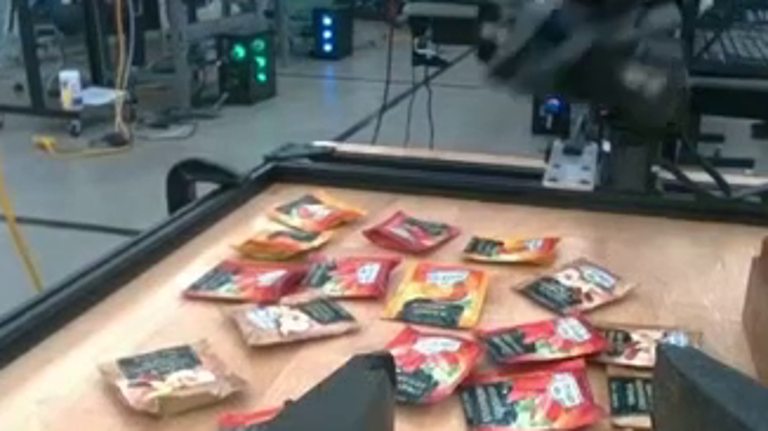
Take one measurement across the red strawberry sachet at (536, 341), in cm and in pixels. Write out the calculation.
Actual span ≈ 7.3 cm
Endpoints: (485, 348), (600, 334)
Apparent span = √((600 - 485)² + (348 - 334)²) = 116 px
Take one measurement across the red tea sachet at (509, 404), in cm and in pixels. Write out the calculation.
Actual span ≈ 7.3 cm
Endpoints: (464, 411), (593, 393)
Apparent span = √((593 - 464)² + (411 - 393)²) = 130 px
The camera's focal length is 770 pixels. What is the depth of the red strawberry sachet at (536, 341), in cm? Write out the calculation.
Distance = focal length · actual span / apparent span = 770 · 7.3 / 116 = 48.5 cm
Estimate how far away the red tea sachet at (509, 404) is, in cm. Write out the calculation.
Distance = focal length · actual span / apparent span = 770 · 7.3 / 130 = 43.2 cm
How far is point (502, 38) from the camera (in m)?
0.594
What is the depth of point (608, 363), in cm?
46.2
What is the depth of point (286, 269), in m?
0.574
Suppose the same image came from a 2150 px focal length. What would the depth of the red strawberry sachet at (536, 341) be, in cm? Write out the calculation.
Distance = focal length · actual span / apparent span = 2150 · 7.3 / 116 = 135.3 cm
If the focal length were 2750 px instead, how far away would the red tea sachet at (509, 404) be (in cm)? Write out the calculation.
Distance = focal length · actual span / apparent span = 2750 · 7.3 / 130 = 154.4 cm
